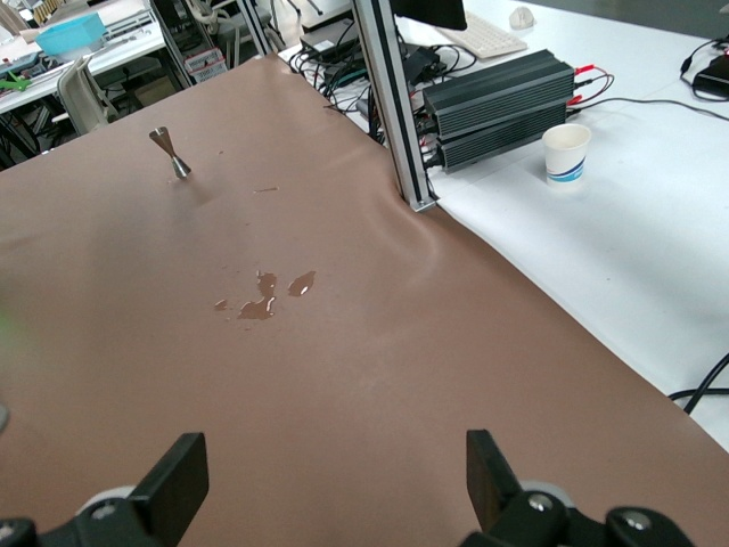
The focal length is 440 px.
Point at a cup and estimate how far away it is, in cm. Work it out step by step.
Location: (565, 141)
Edges: (565, 125), (572, 186)
Apparent size = sqrt((572 - 565)^2 + (186 - 125)^2) = 61 px
True size ≈ 9.6 cm
Depth = focal length * true size / apparent size = 440 * 9.6 / 61 = 69.2 cm
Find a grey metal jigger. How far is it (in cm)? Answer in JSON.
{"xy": [161, 136], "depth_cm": 103.8}
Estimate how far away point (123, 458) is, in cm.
57.2
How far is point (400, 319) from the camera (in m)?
0.609
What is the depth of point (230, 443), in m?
0.546
